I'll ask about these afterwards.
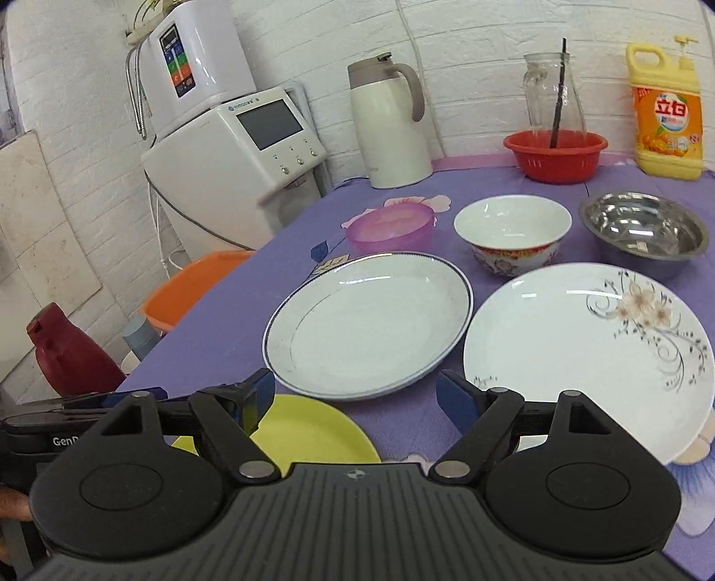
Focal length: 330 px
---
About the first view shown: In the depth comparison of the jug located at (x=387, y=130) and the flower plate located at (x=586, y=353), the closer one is the flower plate.
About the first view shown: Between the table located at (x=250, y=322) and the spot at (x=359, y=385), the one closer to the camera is the spot at (x=359, y=385).
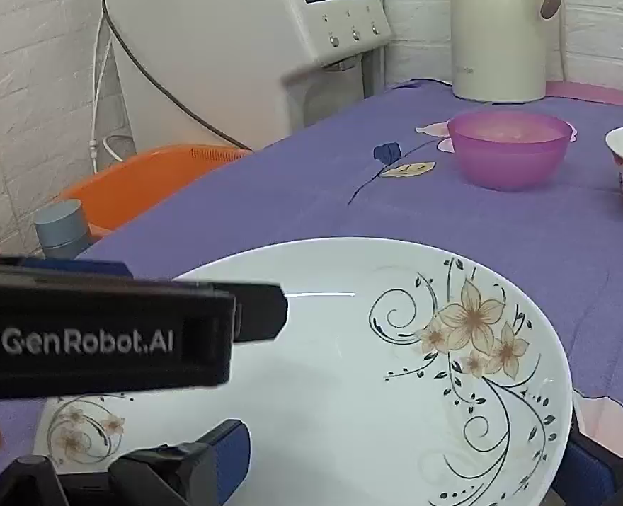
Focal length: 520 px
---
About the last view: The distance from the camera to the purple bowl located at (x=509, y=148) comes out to 36.0 cm.
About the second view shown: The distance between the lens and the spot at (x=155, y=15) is 78.8 cm.
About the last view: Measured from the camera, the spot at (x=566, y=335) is 23.4 cm away.
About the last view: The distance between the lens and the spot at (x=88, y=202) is 78.6 cm.
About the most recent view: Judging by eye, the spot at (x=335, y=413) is 15.8 cm from the camera.
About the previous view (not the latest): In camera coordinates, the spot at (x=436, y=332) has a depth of 24.8 cm.
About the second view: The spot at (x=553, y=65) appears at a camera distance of 69.4 cm.
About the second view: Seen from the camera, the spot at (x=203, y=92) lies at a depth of 81.0 cm.
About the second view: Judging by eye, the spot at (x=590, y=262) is 28.5 cm from the camera.
